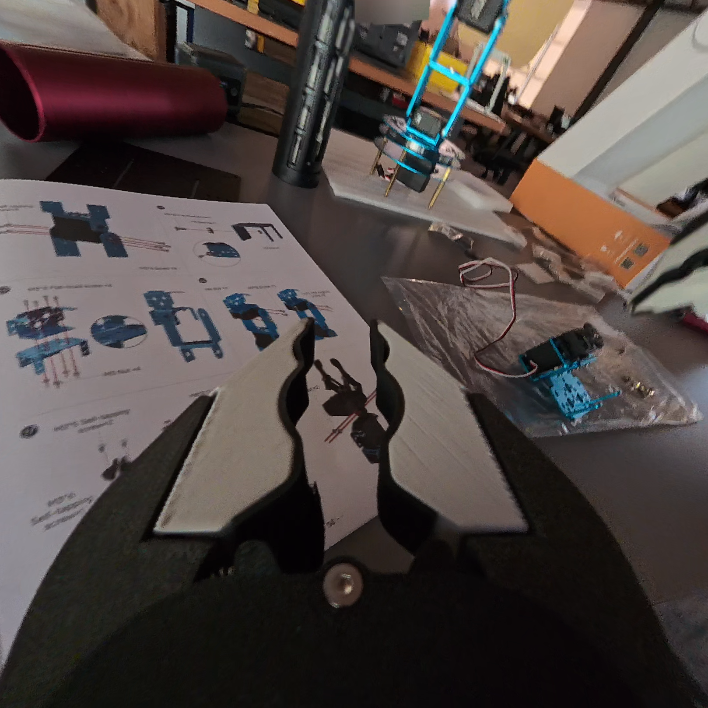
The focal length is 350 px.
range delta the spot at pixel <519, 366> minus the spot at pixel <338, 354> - 6.8 centimetres.
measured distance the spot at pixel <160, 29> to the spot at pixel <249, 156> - 238.0 centimetres.
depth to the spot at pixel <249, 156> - 41.6 centimetres.
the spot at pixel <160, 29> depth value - 194.3 centimetres.
